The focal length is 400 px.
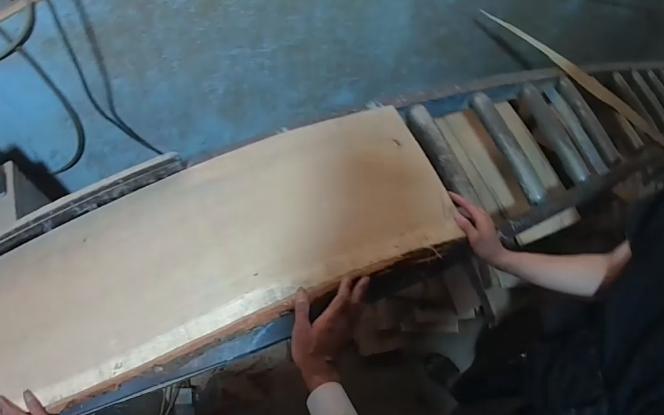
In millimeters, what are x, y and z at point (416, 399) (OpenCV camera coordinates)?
(359, 736, 1414)

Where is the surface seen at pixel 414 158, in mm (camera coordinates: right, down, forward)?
(169, -102, 794)

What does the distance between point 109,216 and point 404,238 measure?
545mm

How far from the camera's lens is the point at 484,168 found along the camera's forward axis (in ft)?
3.774

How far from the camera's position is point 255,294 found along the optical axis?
62.6 centimetres

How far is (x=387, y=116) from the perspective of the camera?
0.823m

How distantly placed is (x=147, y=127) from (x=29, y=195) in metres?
0.493

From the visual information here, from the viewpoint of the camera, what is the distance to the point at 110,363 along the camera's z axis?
54.1 cm

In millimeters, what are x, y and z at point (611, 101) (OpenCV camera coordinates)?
(964, -408, 1074)

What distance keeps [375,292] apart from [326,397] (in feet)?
0.722

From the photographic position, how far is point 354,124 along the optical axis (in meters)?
0.803

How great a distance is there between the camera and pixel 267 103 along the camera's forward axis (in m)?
1.380

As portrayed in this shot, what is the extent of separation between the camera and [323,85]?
141.8 centimetres

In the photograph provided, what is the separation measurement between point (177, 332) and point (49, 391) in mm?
269

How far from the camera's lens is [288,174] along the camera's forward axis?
727mm

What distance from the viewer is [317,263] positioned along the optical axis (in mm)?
673
